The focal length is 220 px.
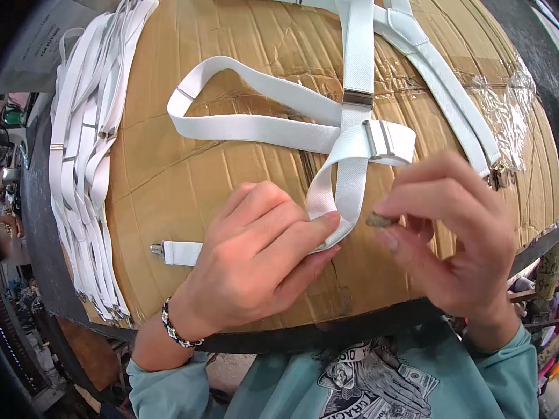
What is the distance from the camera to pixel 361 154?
11.9cm

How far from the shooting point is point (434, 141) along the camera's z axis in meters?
0.157

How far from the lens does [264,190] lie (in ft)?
0.443

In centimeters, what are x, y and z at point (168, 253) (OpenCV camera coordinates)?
(-12.3, 4.6, 21.0)

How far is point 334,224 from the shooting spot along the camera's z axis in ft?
0.489

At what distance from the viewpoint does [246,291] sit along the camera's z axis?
111mm

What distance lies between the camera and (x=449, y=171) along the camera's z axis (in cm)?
8.5

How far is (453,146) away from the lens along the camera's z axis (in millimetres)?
151

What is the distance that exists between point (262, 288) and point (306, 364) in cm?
18.8

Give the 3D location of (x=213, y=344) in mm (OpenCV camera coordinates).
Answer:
(-91, 176, 234)

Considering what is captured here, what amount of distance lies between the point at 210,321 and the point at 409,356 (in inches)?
10.31

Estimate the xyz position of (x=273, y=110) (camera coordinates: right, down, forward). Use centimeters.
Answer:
(-0.7, -9.4, 18.9)

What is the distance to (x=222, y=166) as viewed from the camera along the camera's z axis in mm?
202

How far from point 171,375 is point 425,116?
405 mm

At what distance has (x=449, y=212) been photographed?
7.4cm
